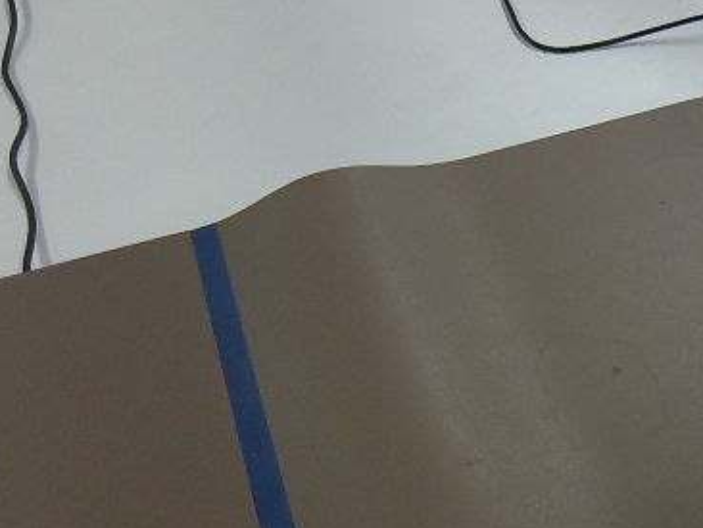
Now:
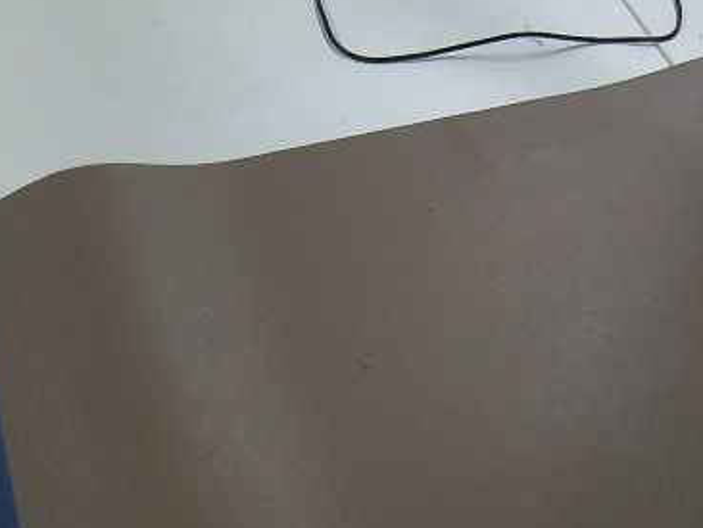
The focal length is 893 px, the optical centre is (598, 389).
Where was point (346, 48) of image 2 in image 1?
[534, 40]
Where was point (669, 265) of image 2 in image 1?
out of view
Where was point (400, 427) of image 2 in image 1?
[657, 432]
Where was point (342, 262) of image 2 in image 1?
[582, 260]
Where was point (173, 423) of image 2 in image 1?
[433, 429]
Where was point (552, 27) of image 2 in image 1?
out of view
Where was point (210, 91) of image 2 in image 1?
[407, 90]
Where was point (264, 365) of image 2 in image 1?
[515, 369]
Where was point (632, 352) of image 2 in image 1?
out of view
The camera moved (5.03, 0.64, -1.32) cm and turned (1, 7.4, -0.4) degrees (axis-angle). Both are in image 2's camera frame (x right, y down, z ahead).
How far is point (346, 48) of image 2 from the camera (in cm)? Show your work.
Match in image 1: (534, 40)
Lens distortion: small
With the camera's turn undone = (534, 40) rotated by (-1, -7.4, 0.4) degrees = (420, 51)
Disparity in x = 420 - 346 = 74 px
Pixels from centre = 420 - 598 = -178 px
Depth = (focal length * move right - pixels from centre * move ahead) / disparity = (893 * 5.03 - (-178) * (-1.32)) / 74 = (4491.79 - 234.96) / 74 = 4256.83 / 74 = 57.5 cm
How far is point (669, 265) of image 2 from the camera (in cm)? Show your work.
Match in image 1: out of view, so can't triangulate
Depth by eye: about 37.4 cm
